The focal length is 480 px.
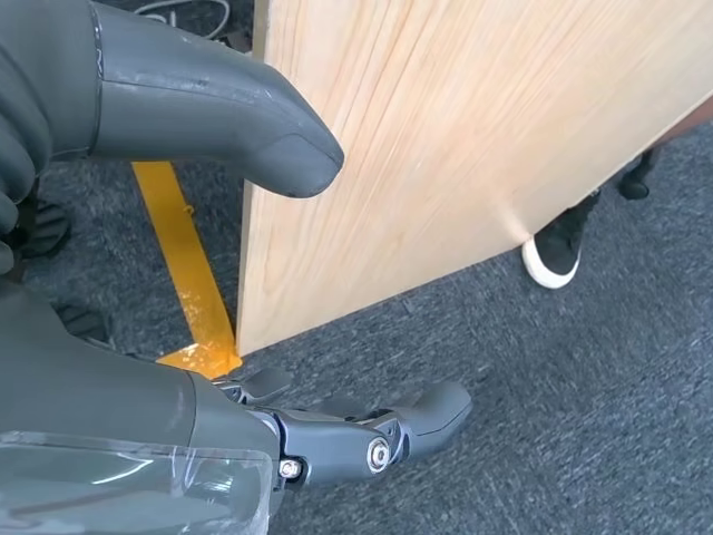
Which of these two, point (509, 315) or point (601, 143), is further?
point (509, 315)

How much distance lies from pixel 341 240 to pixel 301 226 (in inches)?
3.62

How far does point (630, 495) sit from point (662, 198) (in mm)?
818

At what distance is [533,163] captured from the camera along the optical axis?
0.596 metres

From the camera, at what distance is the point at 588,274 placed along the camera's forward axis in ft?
3.811

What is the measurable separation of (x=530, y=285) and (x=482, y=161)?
0.660 meters

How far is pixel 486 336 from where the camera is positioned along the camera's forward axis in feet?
3.318

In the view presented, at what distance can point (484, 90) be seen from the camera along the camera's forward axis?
0.375 meters

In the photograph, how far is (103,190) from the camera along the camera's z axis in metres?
0.905

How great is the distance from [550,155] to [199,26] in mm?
861

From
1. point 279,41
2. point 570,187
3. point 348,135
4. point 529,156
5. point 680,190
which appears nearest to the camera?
point 279,41

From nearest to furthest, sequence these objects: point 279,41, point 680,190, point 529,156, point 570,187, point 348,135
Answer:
point 279,41, point 348,135, point 529,156, point 570,187, point 680,190

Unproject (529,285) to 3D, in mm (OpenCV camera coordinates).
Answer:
(392, 42, 1097)

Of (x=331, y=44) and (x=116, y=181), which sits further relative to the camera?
(x=116, y=181)

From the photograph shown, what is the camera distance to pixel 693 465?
102.3 cm

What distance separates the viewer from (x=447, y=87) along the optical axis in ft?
1.137

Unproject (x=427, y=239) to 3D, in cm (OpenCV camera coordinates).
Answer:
(10.2, -4.1, 70.0)

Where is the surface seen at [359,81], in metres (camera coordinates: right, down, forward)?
(0.002, -0.114, 0.295)

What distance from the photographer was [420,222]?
61.3 centimetres

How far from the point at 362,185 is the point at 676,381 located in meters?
1.041

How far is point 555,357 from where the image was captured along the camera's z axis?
103.7cm

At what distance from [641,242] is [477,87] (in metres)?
1.103

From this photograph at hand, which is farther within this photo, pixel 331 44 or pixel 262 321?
pixel 262 321
